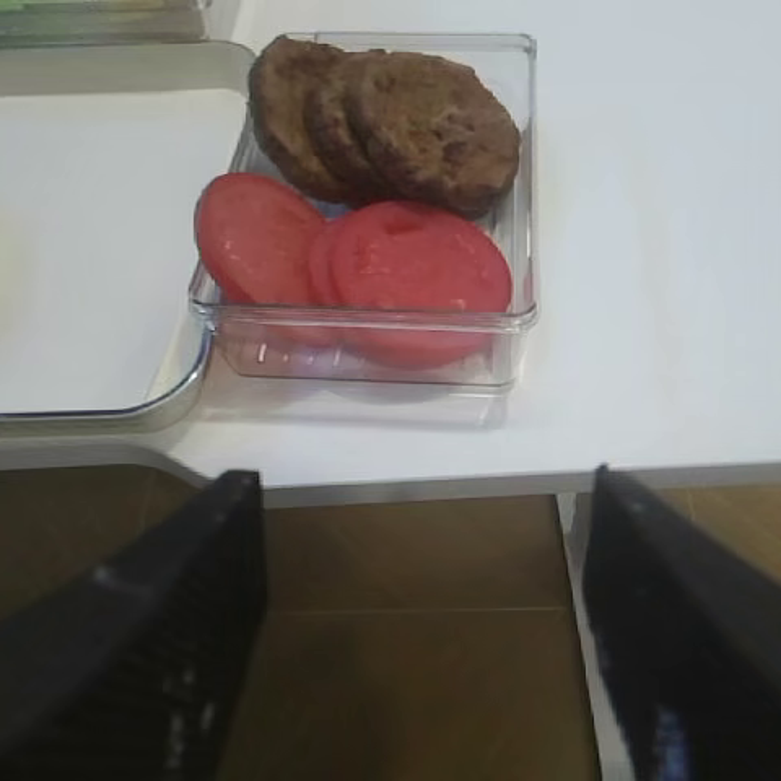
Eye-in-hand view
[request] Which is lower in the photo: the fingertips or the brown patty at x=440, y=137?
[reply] the fingertips
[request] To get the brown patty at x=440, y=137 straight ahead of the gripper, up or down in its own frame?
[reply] up
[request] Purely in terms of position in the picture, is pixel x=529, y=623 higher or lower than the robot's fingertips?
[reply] lower
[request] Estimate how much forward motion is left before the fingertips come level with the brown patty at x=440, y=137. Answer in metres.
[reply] 0.282
